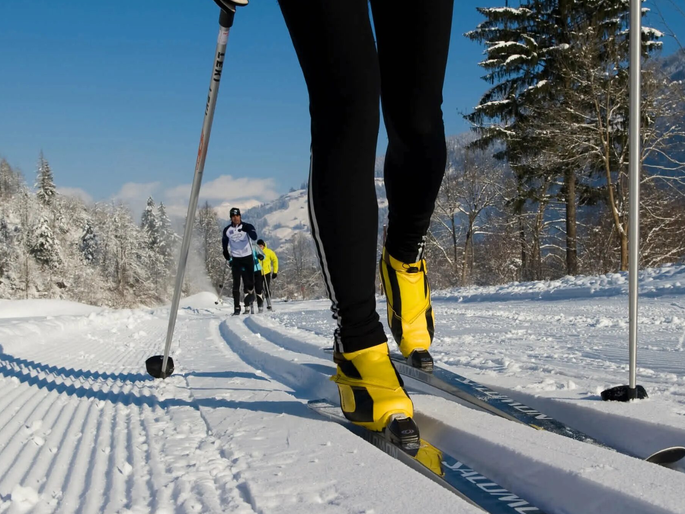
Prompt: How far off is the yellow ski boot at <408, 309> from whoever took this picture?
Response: around 5.1 ft

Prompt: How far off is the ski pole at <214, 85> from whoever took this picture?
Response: around 6.1 ft

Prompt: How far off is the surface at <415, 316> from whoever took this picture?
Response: around 5.2 ft

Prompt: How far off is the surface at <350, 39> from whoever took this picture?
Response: around 3.9 ft

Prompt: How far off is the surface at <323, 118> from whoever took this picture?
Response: around 4.0 ft

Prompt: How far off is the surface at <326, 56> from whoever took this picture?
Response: around 3.9 ft

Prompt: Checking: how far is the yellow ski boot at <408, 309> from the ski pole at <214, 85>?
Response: around 2.5 ft

